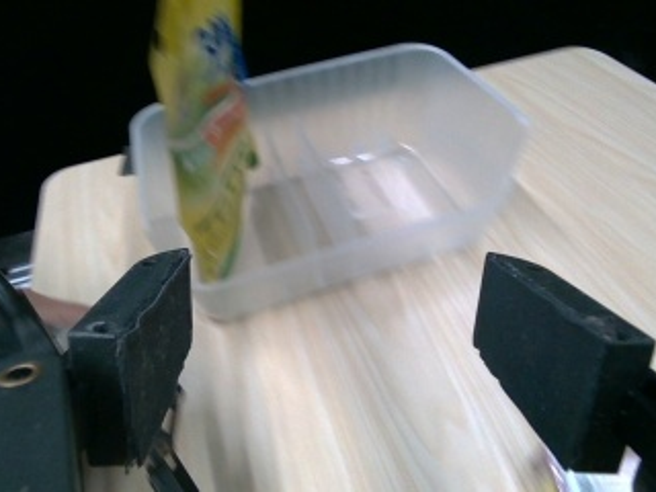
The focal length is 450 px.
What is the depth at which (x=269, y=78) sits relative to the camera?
1.093 feet

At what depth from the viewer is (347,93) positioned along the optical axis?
0.364 m

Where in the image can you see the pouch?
[206,132]

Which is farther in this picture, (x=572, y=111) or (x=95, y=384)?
(x=572, y=111)

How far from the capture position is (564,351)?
0.245 ft

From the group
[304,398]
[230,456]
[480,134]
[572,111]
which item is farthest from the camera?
[572,111]

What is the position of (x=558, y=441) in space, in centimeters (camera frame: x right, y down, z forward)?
(3.8, 3.2, 7.7)

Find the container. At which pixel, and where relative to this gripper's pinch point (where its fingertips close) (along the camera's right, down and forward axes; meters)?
(429, 206), offset (0.081, -0.039, 0.253)

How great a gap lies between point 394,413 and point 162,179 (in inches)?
8.68

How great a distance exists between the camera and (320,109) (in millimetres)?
364

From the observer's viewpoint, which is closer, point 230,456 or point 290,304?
point 230,456

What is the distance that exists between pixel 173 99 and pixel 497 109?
21.4 centimetres

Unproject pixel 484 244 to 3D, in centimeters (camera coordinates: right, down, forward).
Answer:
(11.5, -0.1, 33.9)

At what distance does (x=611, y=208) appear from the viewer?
1.181ft

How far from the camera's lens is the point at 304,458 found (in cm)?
24.1

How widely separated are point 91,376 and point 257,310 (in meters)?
0.240

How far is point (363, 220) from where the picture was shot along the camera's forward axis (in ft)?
1.176

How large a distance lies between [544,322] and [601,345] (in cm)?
1.3

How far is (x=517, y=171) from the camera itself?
15.43 inches
